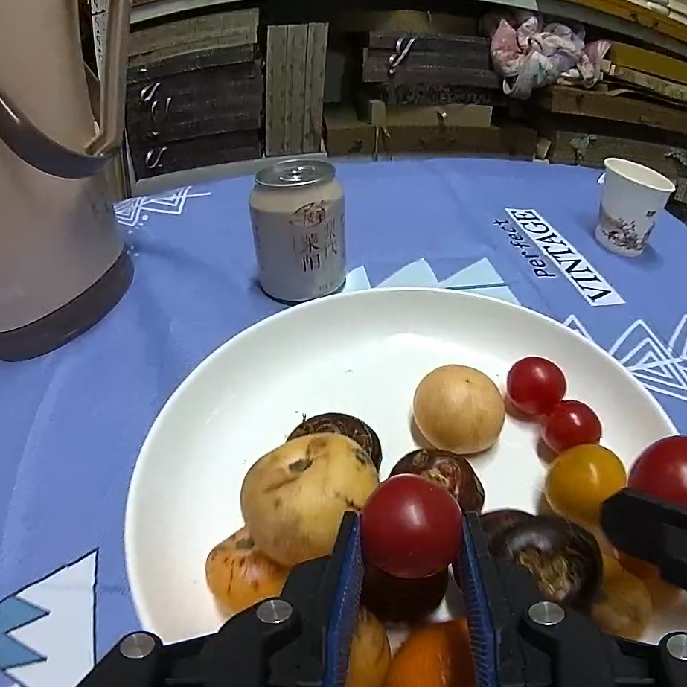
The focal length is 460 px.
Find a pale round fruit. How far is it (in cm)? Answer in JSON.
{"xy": [458, 408], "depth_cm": 20.8}
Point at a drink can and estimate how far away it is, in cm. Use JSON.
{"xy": [298, 231], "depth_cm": 26.9}
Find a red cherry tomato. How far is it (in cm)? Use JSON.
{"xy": [411, 525], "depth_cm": 10.9}
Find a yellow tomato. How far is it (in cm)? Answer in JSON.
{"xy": [585, 482], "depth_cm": 17.9}
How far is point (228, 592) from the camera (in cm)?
14.1
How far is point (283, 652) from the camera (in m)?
0.071
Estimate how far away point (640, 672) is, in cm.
6.5
